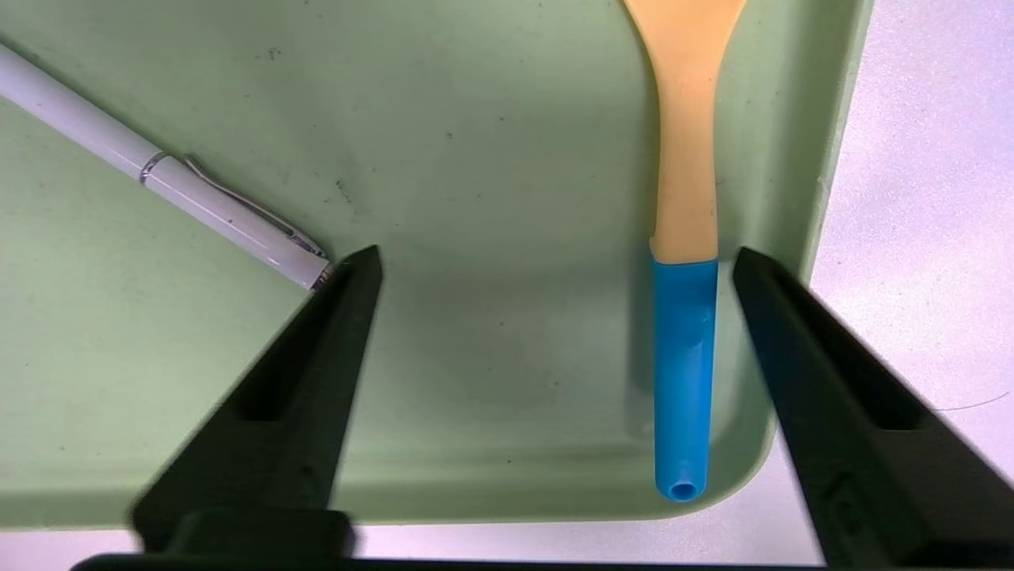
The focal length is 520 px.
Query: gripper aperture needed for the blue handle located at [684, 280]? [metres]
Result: Roughly 0.014 metres.
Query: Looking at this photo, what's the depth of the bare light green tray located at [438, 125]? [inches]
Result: Roughly 4.6 inches.
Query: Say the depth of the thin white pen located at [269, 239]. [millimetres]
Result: Roughly 126 millimetres.
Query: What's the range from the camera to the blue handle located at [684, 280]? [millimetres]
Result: Roughly 118 millimetres.
